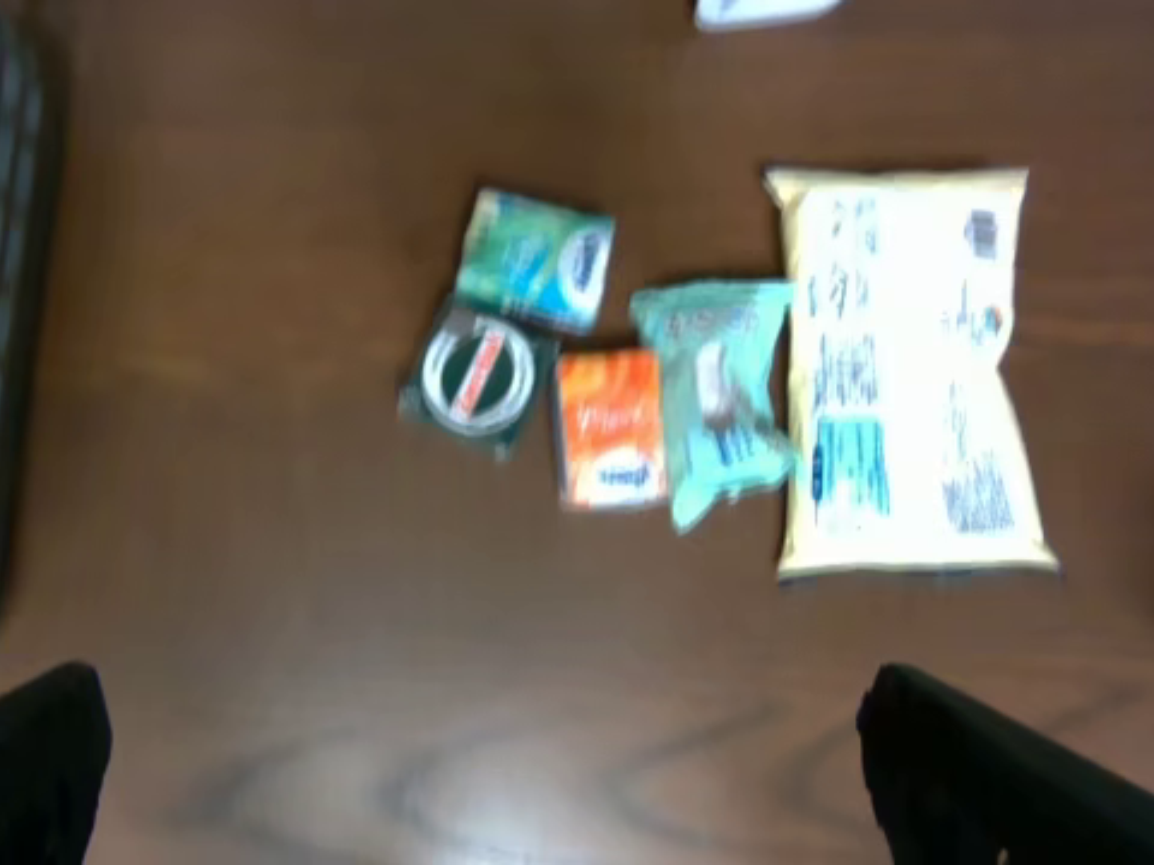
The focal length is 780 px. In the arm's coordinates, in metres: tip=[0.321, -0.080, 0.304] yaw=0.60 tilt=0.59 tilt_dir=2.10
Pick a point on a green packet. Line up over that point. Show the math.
Green packet: pixel (537, 243)
Where the gripper would land: (442, 578)
Error right in the picture ~ 0.043 m
Error up in the picture ~ 0.168 m
Picture right, in the arm's axes = (cos(yaw), sin(yaw)) = (cos(0.60), sin(0.60)) = (0.825, 0.565)
Picture up, in the arm's axes = (-sin(yaw), cos(yaw)) = (-0.565, 0.825)
Move = error right * picture right + error up * picture up = 0.043 * (0.825, 0.565) + 0.168 * (-0.565, 0.825) = (-0.059, 0.163) m
Target = tip + move = (0.321, -0.080) + (-0.059, 0.163) = (0.262, 0.083) m
Distance to move = sqrt((-0.059)**2 + 0.163**2) = 0.173 m
Lined up before the move (within 0.02 m)? 0.173 >= 0.02, so no
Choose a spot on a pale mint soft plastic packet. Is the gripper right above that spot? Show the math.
Pale mint soft plastic packet: pixel (708, 323)
Where the gripper would land: (442, 578)
Error right in the picture ~ 0.129 m
Error up in the picture ~ 0.129 m
Picture right, in the arm's axes = (cos(yaw), sin(yaw)) = (cos(0.60), sin(0.60)) = (0.825, 0.565)
Picture up, in the arm's axes = (-sin(yaw), cos(yaw)) = (-0.565, 0.825)
Move = error right * picture right + error up * picture up = 0.129 * (0.825, 0.565) + 0.129 * (-0.565, 0.825) = (0.034, 0.179) m
Target = tip + move = (0.321, -0.080) + (0.034, 0.179) = (0.355, 0.099) m
Distance to move = sqrt(0.034**2 + 0.179**2) = 0.182 m
Lined up (within 0.02 m)? 0.182 >= 0.02, so no
